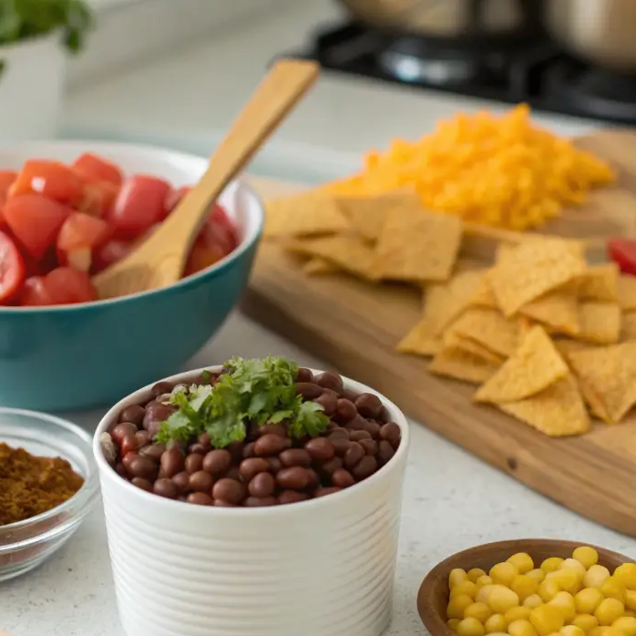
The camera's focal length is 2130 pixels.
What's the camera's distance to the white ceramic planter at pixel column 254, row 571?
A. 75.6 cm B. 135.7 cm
A
